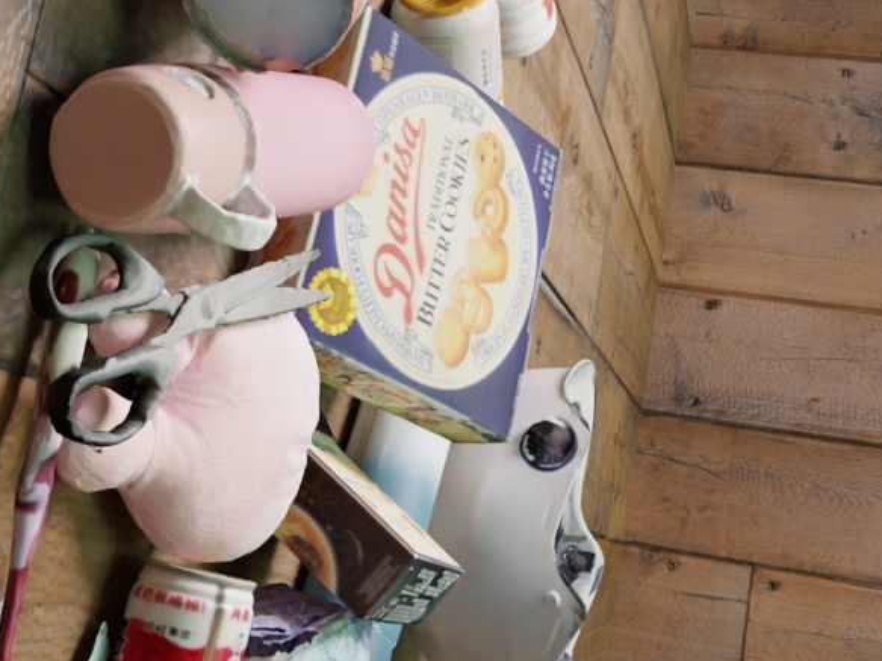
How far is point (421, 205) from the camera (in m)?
0.72
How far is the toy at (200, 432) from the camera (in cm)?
57.8
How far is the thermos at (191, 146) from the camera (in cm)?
56.5
